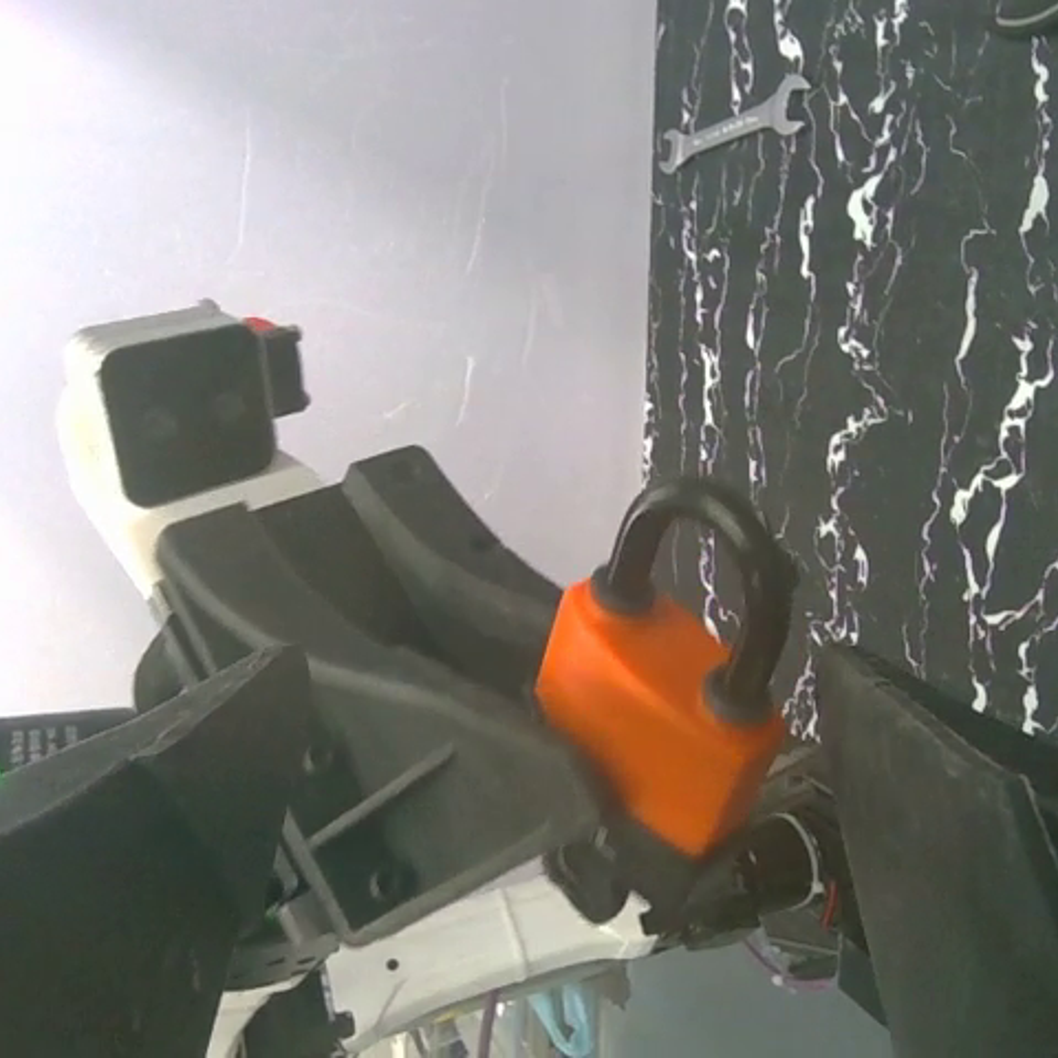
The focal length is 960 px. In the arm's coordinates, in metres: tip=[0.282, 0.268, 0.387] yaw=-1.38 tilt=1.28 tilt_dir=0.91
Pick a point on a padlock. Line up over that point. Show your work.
Padlock: at (655, 702)
Spot straight below the gripper: (589, 646)
Gap right in the picture ≈ 0.013 m
Gap up in the picture ≈ -0.008 m
Picture right, in the arm's axes = (cos(yaw), sin(yaw)) = (cos(-1.38), sin(-1.38)) = (0.190, -0.982)
Picture up, in the arm's axes = (-sin(yaw), cos(yaw)) = (0.982, 0.190)
Move = gap right · picture right + gap up · picture up = 0.013 · (0.190, -0.982) + (-0.008) · (0.982, 0.190) = (-0.005, -0.014) m
New position = tip + move = (0.282, 0.268) + (-0.005, -0.014) = (0.277, 0.254) m
Distance to move = √((-0.005)² + (-0.014)²) = 0.015 m
Lined up to begin with (within 0.02 m)? 0.015 < 0.02, so yes
